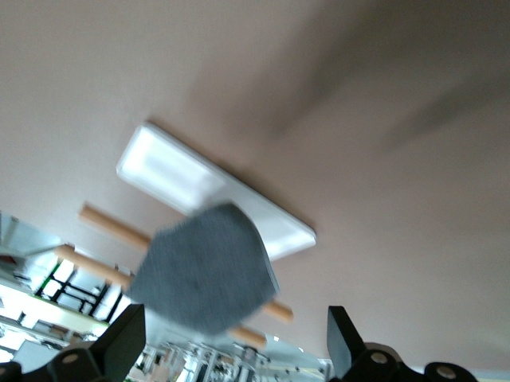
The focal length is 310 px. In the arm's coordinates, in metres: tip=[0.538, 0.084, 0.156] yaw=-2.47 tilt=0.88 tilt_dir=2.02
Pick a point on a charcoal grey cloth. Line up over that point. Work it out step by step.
Charcoal grey cloth: at (204, 274)
Going straight down, the gripper lands at: (292, 118)
Gap right in the picture ≈ -0.054 m
Gap up in the picture ≈ -0.107 m
Picture right, in the arm's axes = (cos(yaw), sin(yaw)) = (cos(-2.47), sin(-2.47)) = (-0.783, -0.622)
Picture up, in the arm's axes = (-sin(yaw), cos(yaw)) = (0.622, -0.783)
Move = gap right · picture right + gap up · picture up = -0.054 · (-0.783, -0.622) + (-0.107) · (0.622, -0.783) = (-0.024, 0.117) m
Goal = tip + move = (0.538, 0.084) + (-0.024, 0.117) = (0.514, 0.201) m
Length of the move = √((-0.024)² + 0.117²) = 0.119 m
Lined up already (within 0.02 m)? 0.119 ≥ 0.02, so no
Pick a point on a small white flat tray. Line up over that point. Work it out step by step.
Small white flat tray: at (216, 191)
Going straight down, the gripper lands at: (292, 118)
Gap right in the picture ≈ -0.079 m
Gap up in the picture ≈ -0.117 m
Picture right, in the arm's axes = (cos(yaw), sin(yaw)) = (cos(-2.47), sin(-2.47)) = (-0.783, -0.622)
Picture up, in the arm's axes = (-sin(yaw), cos(yaw)) = (0.622, -0.783)
Move = gap right · picture right + gap up · picture up = -0.079 · (-0.783, -0.622) + (-0.117) · (0.622, -0.783) = (-0.011, 0.141) m
Goal = tip + move = (0.538, 0.084) + (-0.011, 0.141) = (0.527, 0.225) m
Length of the move = √((-0.011)² + 0.141²) = 0.141 m
Lined up already (within 0.02 m)? 0.141 ≥ 0.02, so no
